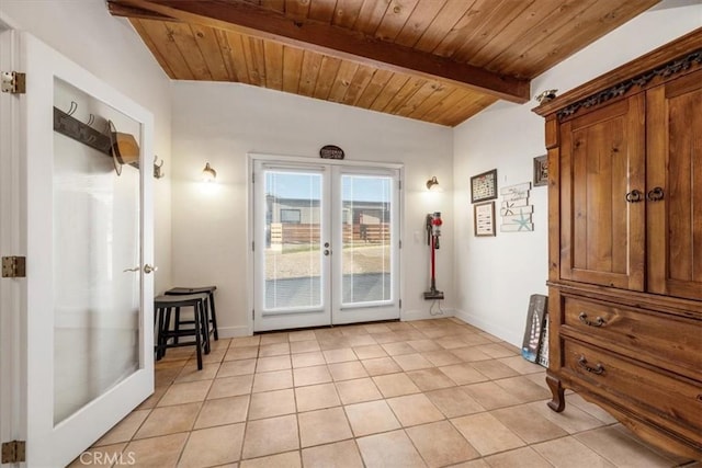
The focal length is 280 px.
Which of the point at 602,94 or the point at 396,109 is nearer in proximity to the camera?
the point at 602,94

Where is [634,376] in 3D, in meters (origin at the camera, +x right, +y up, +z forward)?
(1.42, -0.71, 1.40)

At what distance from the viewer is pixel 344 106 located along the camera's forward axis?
11.5 feet

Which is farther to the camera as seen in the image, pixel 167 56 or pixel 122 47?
pixel 167 56

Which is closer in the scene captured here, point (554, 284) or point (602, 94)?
point (602, 94)

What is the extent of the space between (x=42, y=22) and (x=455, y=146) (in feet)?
12.7

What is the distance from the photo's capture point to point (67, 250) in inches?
60.2

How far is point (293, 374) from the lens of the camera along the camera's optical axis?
92.0 inches

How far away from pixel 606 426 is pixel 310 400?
182cm

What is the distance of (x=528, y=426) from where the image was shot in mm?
1680

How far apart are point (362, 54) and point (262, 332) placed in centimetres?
300

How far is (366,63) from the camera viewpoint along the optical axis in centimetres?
233

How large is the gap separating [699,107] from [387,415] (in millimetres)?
2180

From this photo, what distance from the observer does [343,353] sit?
108 inches

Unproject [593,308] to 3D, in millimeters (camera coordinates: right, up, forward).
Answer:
(1365, -419, 1577)

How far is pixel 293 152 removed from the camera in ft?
10.9

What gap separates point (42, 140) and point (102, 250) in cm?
74

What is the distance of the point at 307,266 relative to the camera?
3402mm

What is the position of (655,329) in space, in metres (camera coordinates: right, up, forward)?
(1.44, -0.45, 1.33)

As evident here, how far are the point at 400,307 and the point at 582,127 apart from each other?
106 inches

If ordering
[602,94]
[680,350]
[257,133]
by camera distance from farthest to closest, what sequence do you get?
[257,133] → [602,94] → [680,350]

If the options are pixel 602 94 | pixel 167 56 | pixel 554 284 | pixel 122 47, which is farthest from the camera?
pixel 167 56

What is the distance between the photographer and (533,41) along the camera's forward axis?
2191 mm
